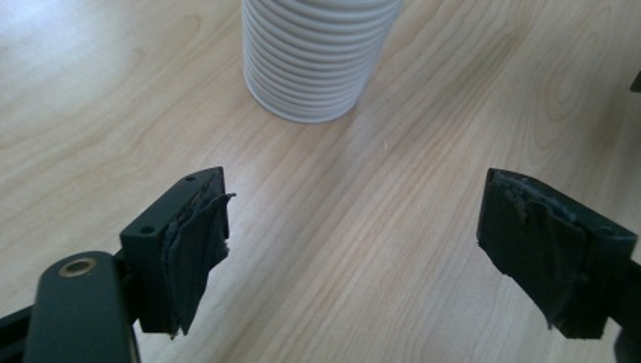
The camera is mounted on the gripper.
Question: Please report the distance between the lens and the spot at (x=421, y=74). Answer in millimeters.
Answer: 219 millimeters

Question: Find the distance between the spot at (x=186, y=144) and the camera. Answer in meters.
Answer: 0.167 meters

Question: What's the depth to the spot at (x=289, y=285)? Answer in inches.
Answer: 5.8 inches

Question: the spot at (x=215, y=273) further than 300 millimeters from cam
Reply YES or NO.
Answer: NO

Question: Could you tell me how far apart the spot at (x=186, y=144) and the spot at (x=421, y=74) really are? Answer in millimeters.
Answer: 155 millimeters

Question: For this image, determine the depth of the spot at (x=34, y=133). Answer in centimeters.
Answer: 15.5 centimeters

